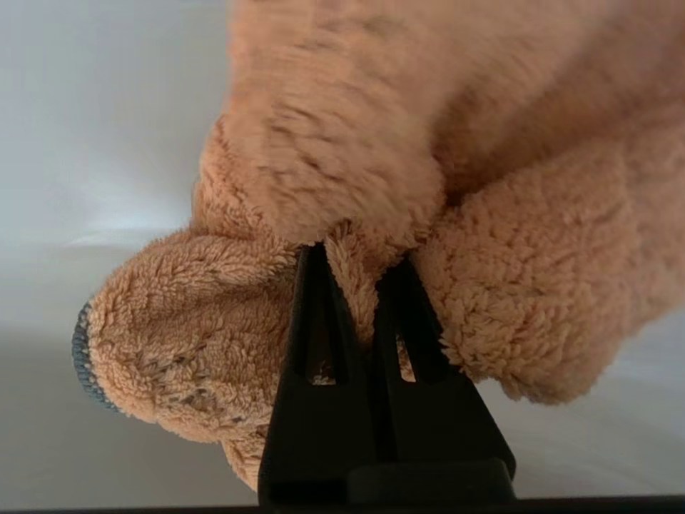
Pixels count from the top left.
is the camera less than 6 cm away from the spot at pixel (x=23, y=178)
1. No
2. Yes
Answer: 1
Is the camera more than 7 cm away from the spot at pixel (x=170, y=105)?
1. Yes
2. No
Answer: 1
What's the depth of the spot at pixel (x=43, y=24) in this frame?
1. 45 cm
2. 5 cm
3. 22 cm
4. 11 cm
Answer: 4
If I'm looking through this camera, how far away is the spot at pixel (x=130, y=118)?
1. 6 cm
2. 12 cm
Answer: 2
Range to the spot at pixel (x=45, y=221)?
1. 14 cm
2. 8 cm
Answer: 1
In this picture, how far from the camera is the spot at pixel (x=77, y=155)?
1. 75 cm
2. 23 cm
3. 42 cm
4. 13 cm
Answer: 4
